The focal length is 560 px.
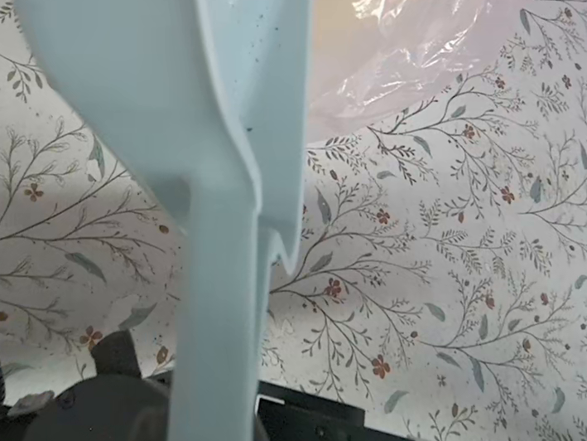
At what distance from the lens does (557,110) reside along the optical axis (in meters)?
0.742

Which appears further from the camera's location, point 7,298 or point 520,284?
point 520,284

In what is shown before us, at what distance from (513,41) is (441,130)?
19.2cm

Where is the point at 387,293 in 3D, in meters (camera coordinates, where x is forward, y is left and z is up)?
(0.542, -0.078, -0.057)

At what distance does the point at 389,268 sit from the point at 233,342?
1.571ft

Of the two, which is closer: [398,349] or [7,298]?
[7,298]

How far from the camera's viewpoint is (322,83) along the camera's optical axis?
243 millimetres

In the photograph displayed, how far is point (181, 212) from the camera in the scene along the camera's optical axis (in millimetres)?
89

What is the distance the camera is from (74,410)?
6.64 inches

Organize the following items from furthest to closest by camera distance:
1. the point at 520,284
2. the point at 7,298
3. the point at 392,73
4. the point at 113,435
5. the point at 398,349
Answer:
the point at 520,284, the point at 398,349, the point at 7,298, the point at 392,73, the point at 113,435

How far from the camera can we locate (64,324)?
0.378 metres

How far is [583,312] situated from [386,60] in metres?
0.539

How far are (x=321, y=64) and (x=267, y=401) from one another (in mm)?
134

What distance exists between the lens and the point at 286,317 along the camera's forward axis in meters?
0.479

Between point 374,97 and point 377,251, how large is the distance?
27.8cm

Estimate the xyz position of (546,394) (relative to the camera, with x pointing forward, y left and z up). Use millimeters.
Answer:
(635, -239, -152)

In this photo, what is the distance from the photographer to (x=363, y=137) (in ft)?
1.829

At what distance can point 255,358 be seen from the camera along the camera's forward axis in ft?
0.262

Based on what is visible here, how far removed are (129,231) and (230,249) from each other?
13.87 inches

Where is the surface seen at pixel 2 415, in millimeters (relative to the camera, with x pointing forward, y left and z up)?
(240, 128, -79)

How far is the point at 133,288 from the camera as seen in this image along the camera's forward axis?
16.09 inches

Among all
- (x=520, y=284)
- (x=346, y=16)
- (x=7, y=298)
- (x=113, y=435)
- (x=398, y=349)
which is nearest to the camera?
(x=113, y=435)

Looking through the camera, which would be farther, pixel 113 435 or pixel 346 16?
pixel 346 16
